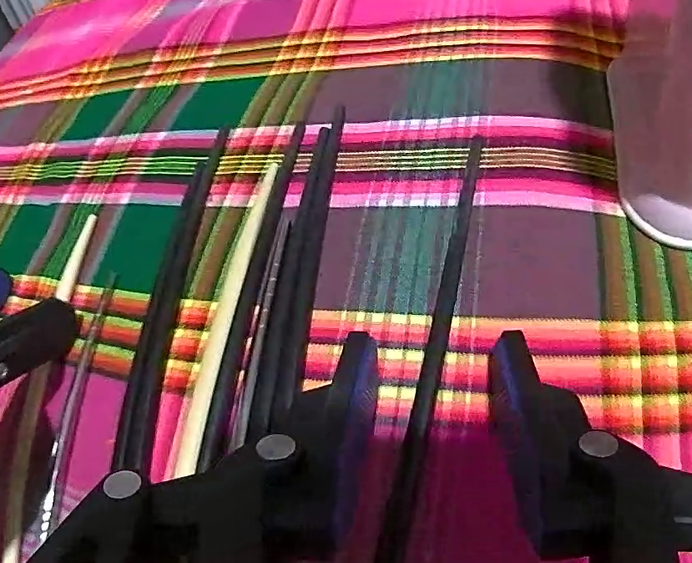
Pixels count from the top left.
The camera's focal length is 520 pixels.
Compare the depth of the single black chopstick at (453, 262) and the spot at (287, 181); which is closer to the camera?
The single black chopstick at (453, 262)
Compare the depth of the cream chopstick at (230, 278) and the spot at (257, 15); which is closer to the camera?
The cream chopstick at (230, 278)
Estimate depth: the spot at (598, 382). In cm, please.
11.6 centimeters
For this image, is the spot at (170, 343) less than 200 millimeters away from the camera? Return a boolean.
True
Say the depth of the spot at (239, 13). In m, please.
0.256 meters
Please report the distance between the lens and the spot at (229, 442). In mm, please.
134 millimeters
